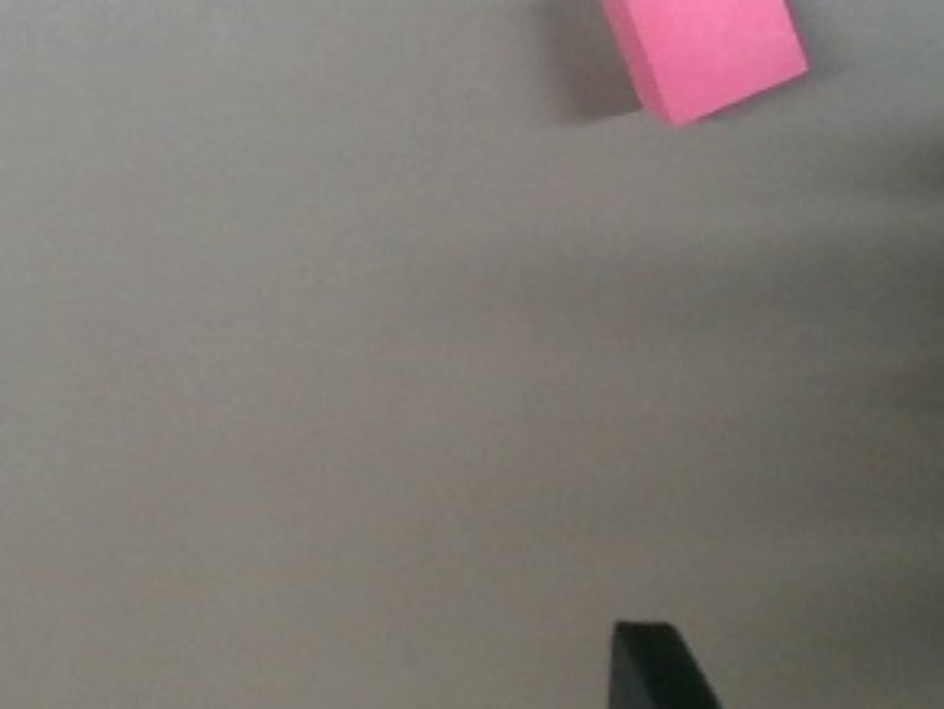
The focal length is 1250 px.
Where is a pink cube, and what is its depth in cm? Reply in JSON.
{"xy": [703, 27], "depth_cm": 50.9}
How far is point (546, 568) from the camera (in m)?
0.630
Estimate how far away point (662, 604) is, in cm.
63.1
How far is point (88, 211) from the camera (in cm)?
60.1
